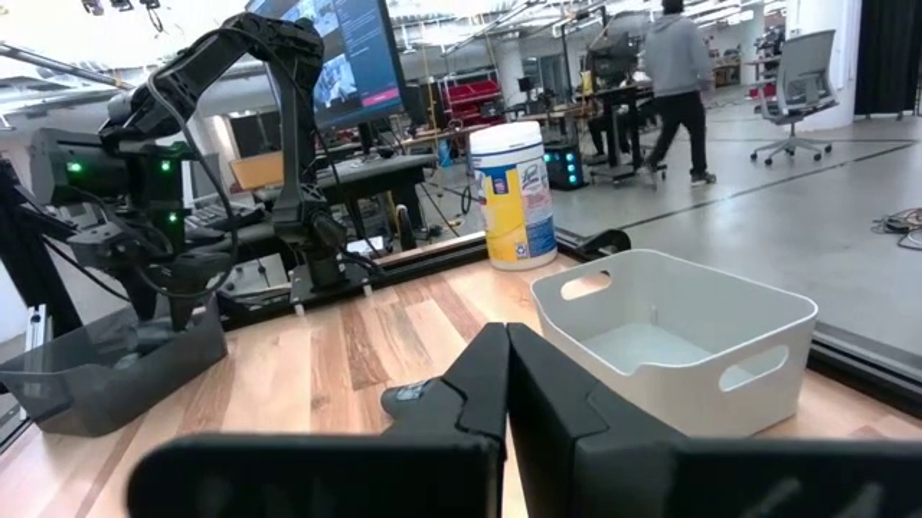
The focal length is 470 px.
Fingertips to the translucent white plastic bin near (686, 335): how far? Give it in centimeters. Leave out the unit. 39.0
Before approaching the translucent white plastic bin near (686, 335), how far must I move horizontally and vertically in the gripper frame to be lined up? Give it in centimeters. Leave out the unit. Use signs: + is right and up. 20.1, -16.5
